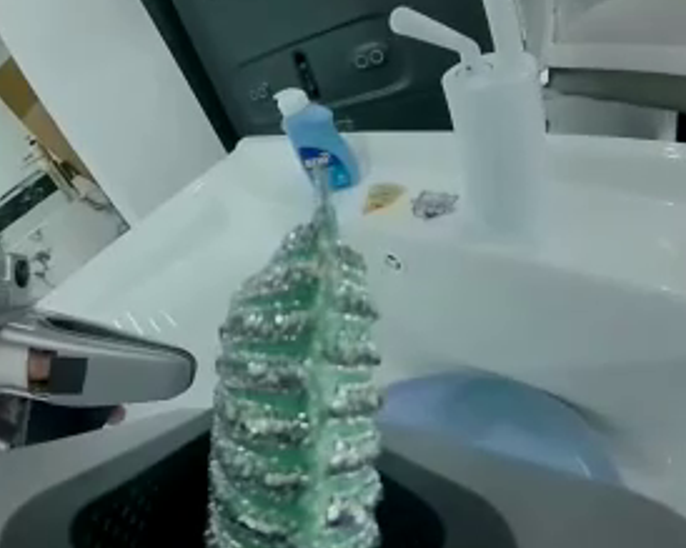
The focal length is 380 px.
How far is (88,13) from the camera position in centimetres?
47.5

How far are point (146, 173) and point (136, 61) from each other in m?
0.220

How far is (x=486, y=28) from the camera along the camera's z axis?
1.480 feet

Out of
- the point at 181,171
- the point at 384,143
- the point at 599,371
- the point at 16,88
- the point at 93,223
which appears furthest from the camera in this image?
the point at 16,88

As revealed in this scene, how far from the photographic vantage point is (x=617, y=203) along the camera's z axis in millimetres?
226

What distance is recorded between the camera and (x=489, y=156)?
8.47 inches

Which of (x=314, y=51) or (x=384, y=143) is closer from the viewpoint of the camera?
(x=384, y=143)

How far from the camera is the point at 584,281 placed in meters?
0.216

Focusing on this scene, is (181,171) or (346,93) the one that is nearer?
(346,93)

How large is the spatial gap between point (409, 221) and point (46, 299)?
46.0 centimetres

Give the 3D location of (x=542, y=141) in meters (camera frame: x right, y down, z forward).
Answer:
(0.120, -0.075, 0.209)

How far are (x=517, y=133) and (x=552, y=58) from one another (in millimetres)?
508

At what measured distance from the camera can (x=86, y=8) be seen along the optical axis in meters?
0.469

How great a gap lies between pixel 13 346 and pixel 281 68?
0.585 metres

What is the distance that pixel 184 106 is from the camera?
25.49 inches

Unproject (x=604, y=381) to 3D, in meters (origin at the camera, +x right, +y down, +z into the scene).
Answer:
(0.178, 0.075, 0.239)

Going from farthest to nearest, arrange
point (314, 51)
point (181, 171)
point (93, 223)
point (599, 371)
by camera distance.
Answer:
point (93, 223)
point (181, 171)
point (314, 51)
point (599, 371)

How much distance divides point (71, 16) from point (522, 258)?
2.492ft

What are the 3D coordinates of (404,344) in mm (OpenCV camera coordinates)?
(61, 69, 379)

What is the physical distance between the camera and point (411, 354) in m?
0.374

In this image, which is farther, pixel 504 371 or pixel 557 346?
pixel 504 371

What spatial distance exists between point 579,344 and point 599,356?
0.051 ft

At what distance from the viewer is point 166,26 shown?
59.4cm
